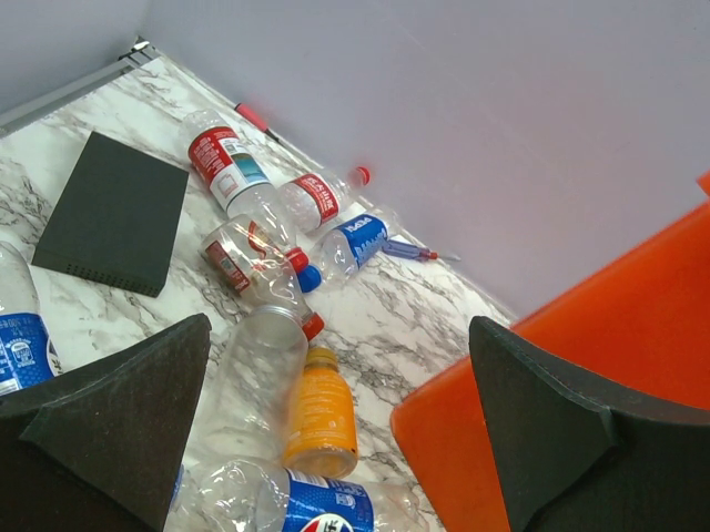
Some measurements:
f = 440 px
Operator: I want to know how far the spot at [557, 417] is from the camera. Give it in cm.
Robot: 8.5cm
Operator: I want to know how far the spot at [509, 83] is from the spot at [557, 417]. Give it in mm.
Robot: 622mm
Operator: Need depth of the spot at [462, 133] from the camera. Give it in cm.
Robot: 66.1cm
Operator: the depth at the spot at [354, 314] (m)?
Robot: 0.563m
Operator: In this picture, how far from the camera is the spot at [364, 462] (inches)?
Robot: 17.4in
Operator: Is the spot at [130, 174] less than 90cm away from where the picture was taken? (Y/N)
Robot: Y
